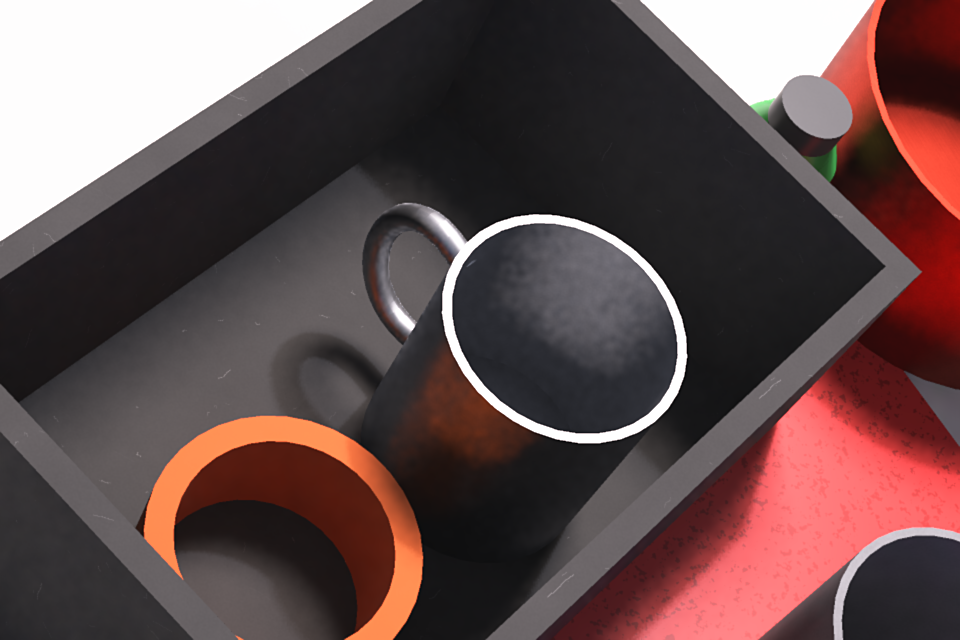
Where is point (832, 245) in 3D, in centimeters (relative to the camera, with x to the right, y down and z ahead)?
(12.8, -2.7, 78.2)

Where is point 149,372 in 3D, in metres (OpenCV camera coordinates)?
(-0.121, 0.019, 0.787)

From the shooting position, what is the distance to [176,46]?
86.8cm

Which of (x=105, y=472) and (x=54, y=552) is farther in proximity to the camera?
(x=105, y=472)

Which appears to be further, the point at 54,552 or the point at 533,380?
the point at 533,380

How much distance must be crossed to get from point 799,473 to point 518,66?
19.7cm

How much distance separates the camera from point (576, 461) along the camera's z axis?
72.4 centimetres

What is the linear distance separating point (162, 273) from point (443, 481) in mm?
128

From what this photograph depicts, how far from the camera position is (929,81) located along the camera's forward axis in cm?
98.9

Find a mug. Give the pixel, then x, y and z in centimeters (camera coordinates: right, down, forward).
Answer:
(539, 354), at (2.3, 1.3, 82.1)

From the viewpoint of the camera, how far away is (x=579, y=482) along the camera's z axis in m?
0.742

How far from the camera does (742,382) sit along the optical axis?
857 millimetres

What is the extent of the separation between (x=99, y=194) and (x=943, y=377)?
0.391 m

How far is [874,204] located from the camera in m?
0.857

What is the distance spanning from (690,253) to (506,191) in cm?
8.8

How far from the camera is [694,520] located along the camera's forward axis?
835mm

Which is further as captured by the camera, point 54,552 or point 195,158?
point 195,158

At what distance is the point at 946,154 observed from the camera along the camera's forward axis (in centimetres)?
97.0
